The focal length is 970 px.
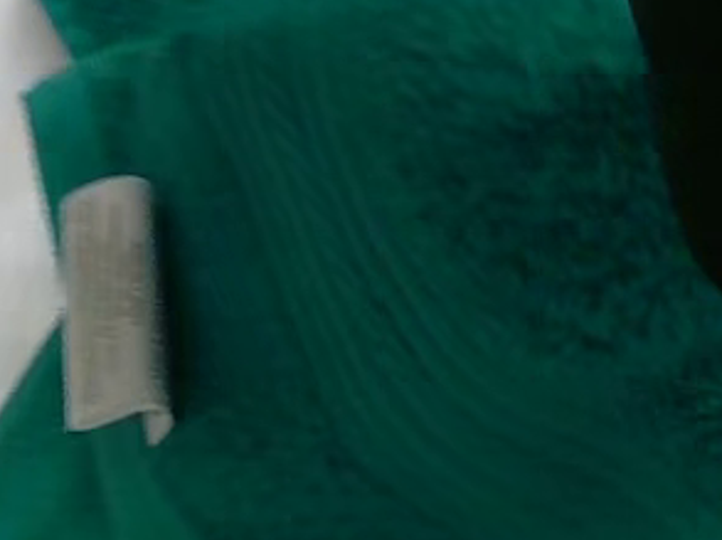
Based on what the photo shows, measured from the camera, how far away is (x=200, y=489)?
0.21 m

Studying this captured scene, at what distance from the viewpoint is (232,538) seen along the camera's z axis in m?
0.20

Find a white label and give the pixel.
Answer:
(109, 306)

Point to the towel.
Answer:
(471, 415)

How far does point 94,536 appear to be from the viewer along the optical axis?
8.34 inches

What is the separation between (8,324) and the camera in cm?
26.8

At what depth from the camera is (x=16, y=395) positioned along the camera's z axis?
9.74 inches

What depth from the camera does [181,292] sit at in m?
0.24
